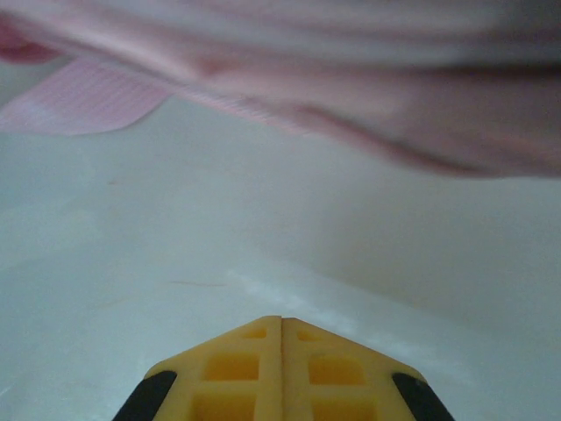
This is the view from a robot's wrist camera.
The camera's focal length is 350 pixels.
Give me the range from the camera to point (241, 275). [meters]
About 0.117 m
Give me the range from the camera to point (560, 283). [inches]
About 3.3 in
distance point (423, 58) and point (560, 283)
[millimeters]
About 64 mm
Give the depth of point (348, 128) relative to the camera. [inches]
About 3.7 in
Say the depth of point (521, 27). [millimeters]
About 75 mm
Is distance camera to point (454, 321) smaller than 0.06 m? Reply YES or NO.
NO
